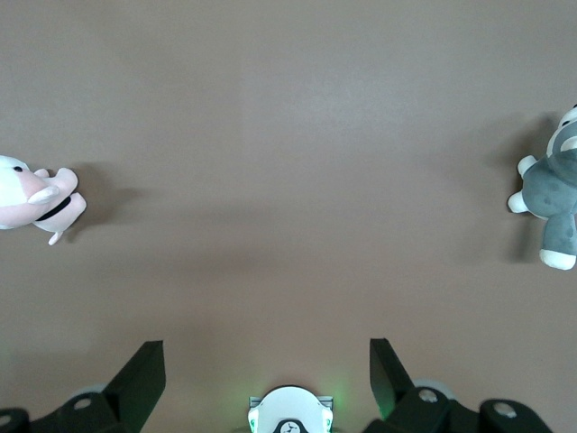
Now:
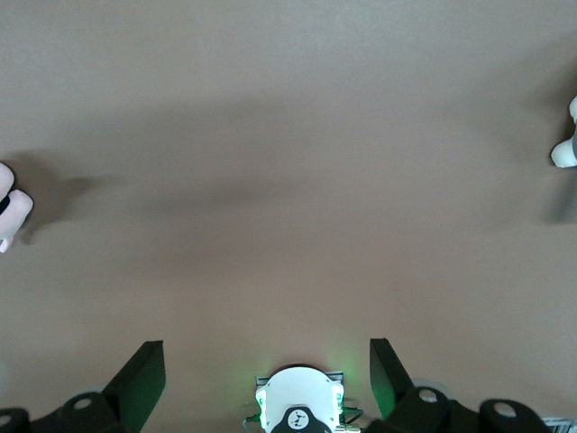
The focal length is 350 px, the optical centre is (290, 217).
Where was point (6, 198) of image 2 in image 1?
[68, 197]
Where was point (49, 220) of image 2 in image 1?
[94, 222]
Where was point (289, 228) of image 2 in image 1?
[296, 248]
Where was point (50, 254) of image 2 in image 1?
[86, 254]
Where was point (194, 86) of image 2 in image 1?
[235, 125]
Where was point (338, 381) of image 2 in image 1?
[328, 407]
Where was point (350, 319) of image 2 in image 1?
[342, 341]
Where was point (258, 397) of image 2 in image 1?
[250, 418]
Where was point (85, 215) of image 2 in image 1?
[126, 220]
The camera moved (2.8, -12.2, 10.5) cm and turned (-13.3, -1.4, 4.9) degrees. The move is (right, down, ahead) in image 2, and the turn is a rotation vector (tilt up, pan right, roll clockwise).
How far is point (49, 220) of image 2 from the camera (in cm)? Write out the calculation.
Match in image 1: (94, 222)
Lens distortion: small
Without the rotation = (94, 222) rotated by (13.3, 1.4, -4.9) degrees = (99, 157)
Disparity in y = 157 − 220 = -63 px
Pixels from centre = 157 − 217 = -60 px
Depth = (focal length × move down − pixels from centre × move ahead) / disparity = (350 × (-12.2) − (-60) × 10.5) / (-63) = (-4270 − (-630)) / (-63) = -3640 / (-63) = 57.8 cm
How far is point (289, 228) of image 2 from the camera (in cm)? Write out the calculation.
Match in image 1: (296, 248)
Lens distortion: small
Without the rotation = (296, 248) rotated by (13.3, 1.4, -4.9) degrees = (304, 165)
Disparity in y = 165 − 228 = -63 px
Pixels from centre = 165 − 217 = -52 px
Depth = (focal length × move down − pixels from centre × move ahead) / disparity = (350 × (-12.2) − (-52) × 10.5) / (-63) = (-4270 − (-546)) / (-63) = -3724 / (-63) = 59.1 cm
